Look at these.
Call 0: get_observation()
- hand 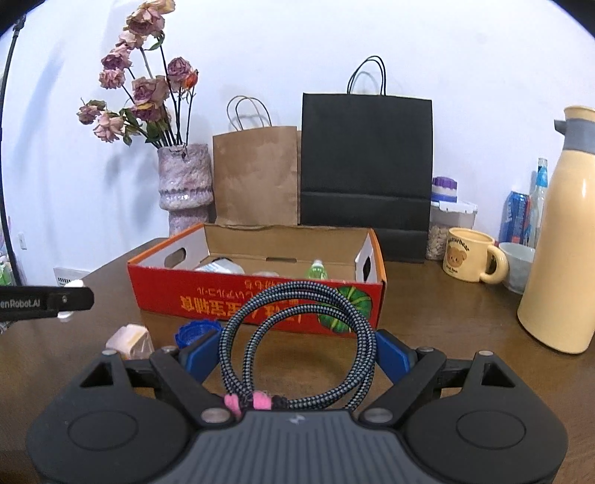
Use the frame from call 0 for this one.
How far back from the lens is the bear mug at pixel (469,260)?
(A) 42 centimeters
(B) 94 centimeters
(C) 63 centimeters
(A) 42 centimeters
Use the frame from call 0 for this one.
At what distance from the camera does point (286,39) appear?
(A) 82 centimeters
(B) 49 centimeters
(B) 49 centimeters
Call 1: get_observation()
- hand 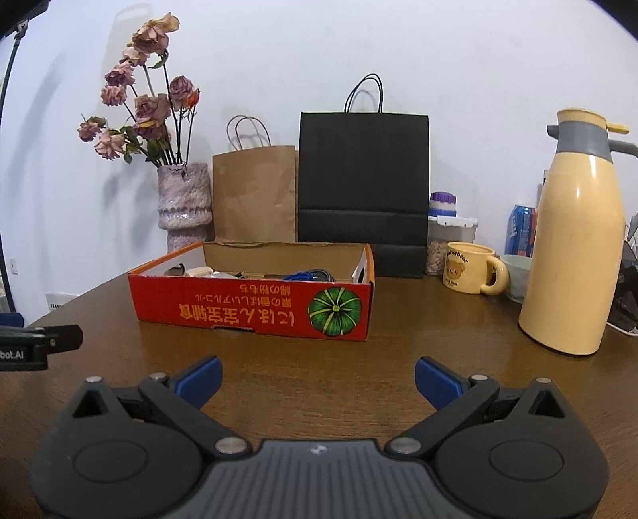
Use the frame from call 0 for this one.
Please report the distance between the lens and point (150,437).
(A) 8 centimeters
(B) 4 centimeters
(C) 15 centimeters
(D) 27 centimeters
(B) 4 centimeters
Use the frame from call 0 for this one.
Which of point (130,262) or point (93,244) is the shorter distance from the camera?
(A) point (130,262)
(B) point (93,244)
(A) point (130,262)
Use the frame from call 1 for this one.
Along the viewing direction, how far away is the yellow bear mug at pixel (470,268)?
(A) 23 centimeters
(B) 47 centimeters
(B) 47 centimeters
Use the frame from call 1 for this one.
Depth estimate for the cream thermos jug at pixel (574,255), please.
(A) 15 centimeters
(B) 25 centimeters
(B) 25 centimeters
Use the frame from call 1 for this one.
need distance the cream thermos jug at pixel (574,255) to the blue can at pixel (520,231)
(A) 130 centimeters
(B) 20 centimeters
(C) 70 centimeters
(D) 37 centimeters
(D) 37 centimeters
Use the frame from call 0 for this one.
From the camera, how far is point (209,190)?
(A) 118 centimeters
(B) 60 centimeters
(B) 60 centimeters
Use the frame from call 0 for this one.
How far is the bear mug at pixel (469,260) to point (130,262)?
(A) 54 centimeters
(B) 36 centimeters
(A) 54 centimeters
